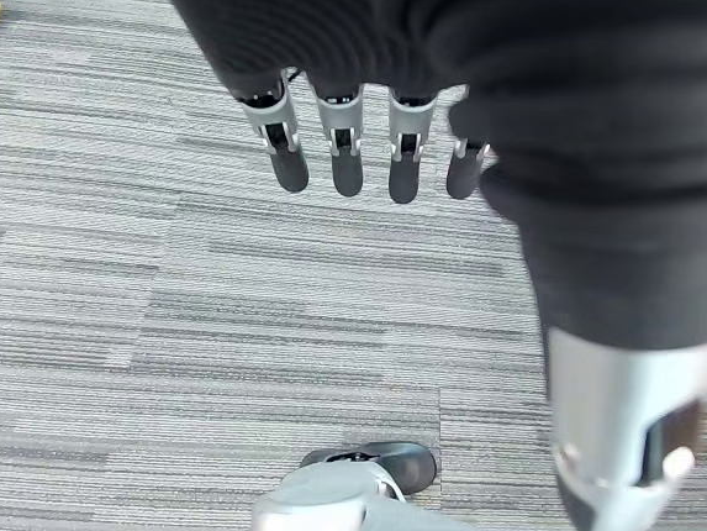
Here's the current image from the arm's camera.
Of pixel 165,151 and pixel 495,206, which sits deeper in the scene? Use a full sentence. Answer: In this photo, of pixel 165,151 and pixel 495,206, the more distant one is pixel 165,151.
Pixel 110,515 or pixel 96,95, which one's closer? Use a full sentence. Answer: Between pixel 96,95 and pixel 110,515, the one more in the foreground is pixel 110,515.
distance camera pixel 104,204
Use a full sentence. Answer: Relative to the camera, pixel 104,204 sits at a depth of 60.1 centimeters.
